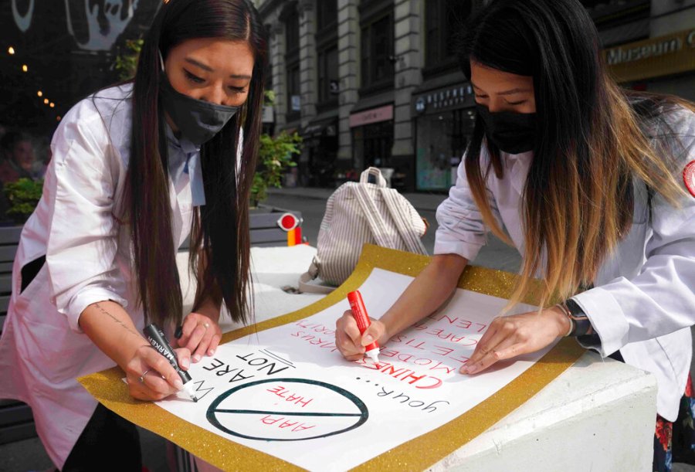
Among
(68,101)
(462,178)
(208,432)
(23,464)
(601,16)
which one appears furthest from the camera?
(601,16)

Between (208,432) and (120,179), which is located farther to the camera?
(120,179)

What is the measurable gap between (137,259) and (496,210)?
35.1 inches

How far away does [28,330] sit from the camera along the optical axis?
1.24 m

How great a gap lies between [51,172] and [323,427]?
799 millimetres

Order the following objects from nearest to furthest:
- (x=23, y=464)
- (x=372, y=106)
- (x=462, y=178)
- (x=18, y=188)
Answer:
(x=462, y=178), (x=23, y=464), (x=18, y=188), (x=372, y=106)

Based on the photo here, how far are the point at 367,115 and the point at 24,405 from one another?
16.3 m

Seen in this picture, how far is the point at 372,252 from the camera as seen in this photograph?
157cm

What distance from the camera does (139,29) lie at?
442 centimetres

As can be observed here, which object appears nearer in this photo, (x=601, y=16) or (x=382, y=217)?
(x=382, y=217)

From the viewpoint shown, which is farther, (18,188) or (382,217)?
(18,188)

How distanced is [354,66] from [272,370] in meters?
18.5

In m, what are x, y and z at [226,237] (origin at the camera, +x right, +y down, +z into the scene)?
(-0.33, 0.00, 1.40)

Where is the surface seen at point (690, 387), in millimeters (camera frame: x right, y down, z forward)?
(817, 360, 1234)

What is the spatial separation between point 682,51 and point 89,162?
31.8 ft

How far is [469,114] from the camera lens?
13250mm

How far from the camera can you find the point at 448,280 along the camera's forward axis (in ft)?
4.30

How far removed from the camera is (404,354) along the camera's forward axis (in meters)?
1.12

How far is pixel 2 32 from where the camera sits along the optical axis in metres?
3.99

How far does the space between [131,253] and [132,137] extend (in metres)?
0.27

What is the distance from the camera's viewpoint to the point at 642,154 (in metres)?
1.04

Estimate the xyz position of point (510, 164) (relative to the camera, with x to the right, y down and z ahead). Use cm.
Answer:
(41, -18, 130)

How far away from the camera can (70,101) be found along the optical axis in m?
4.30
